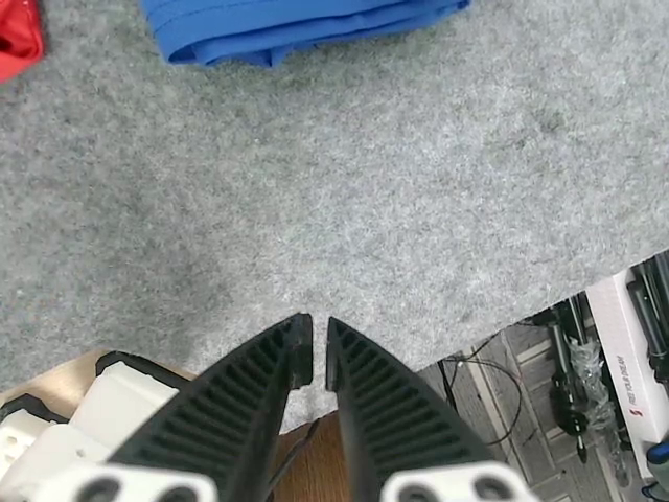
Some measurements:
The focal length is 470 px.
Q1. how much further back is the surface at (493, 361) compared to the surface at (543, 111)
Roughly is fine.
A1. Just about 86 cm.

Q2. how much further back is the surface at (111, 189) compared to the blue shirt at pixel (304, 25)
Roughly is fine.
A2. Just about 3 cm.

Q3. What's the z-distance of the surface at (331, 153) from the camera? Roughly is fine.
A3. 24 cm.

Q4. How far off is the surface at (231, 312) from whoever took this picture? Roughly is fine.
A4. 25 cm or so.

Q5. Say the depth of the surface at (229, 126). Roughly is fine.
A5. About 23 cm.

Q6. From this vantage point, how far off is the surface at (641, 51)? Roughly is fine.
A6. Around 25 cm.

